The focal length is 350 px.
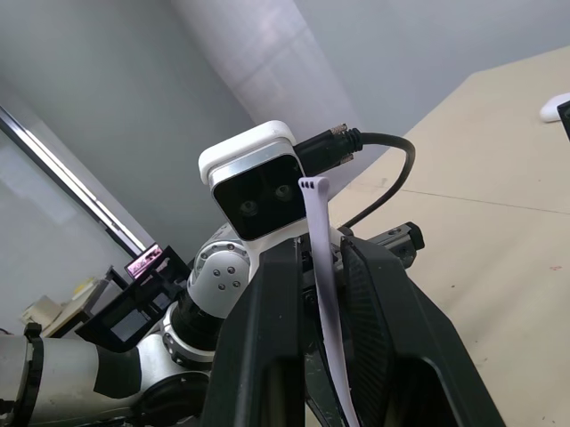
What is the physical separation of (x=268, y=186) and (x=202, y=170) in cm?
3.0

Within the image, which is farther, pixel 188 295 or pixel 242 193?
pixel 188 295

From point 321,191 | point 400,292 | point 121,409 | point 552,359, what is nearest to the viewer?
point 400,292

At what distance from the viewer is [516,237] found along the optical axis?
33.8 cm

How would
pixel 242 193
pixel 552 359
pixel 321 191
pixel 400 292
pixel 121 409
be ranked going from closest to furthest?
pixel 400 292, pixel 321 191, pixel 242 193, pixel 552 359, pixel 121 409

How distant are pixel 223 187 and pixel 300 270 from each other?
0.083m

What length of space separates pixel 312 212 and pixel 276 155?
0.208ft

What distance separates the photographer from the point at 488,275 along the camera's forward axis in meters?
0.324

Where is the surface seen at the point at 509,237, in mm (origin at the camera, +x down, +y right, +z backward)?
(28, 223, -343)

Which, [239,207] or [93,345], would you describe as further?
[93,345]

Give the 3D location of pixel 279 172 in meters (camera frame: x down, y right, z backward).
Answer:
(-0.016, -0.002, -0.151)

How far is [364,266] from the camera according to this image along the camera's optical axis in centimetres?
7.4

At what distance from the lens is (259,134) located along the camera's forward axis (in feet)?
0.505

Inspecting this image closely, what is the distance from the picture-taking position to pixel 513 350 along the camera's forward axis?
0.253 m

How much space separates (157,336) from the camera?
321mm

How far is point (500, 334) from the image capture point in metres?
0.269

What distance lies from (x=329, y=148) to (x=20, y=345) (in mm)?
254

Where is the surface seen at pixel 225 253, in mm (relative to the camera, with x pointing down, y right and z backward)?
(32, -42, -252)

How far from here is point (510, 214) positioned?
0.370 meters

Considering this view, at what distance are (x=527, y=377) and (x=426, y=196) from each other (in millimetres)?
307

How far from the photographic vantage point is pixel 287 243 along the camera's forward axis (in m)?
0.085

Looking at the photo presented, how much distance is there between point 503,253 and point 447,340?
0.328 metres

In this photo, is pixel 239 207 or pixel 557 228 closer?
pixel 239 207
